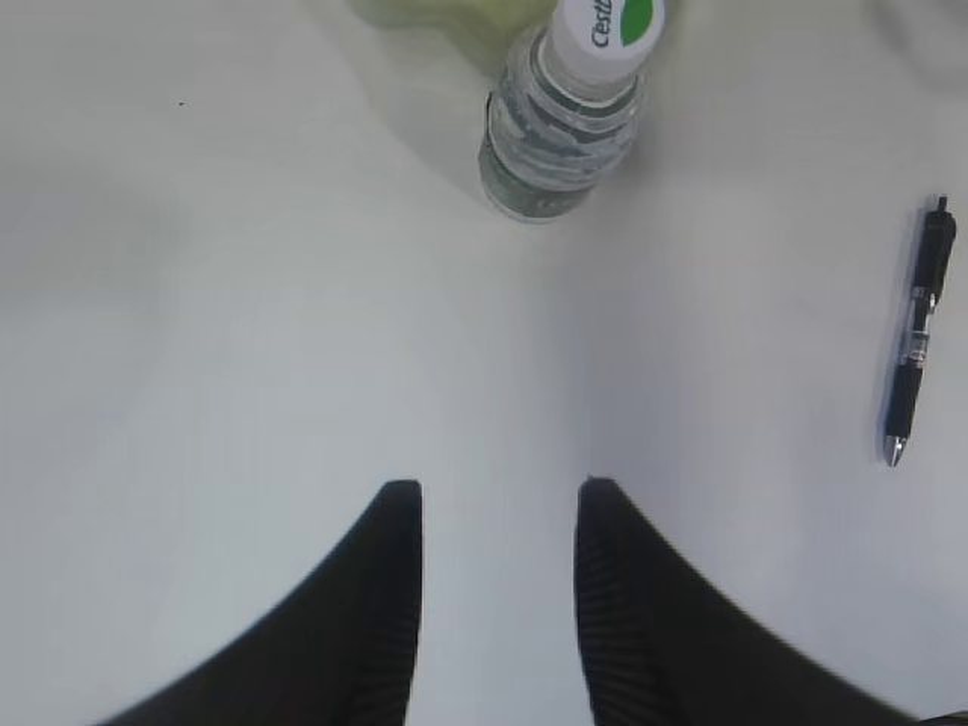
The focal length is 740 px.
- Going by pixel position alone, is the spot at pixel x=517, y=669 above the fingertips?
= no
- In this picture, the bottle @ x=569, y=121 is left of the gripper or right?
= right
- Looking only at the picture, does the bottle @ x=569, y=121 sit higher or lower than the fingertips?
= higher
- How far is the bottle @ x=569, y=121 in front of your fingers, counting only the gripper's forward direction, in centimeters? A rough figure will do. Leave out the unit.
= 17
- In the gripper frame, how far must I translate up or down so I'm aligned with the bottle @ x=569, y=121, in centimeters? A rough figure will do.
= 5 up
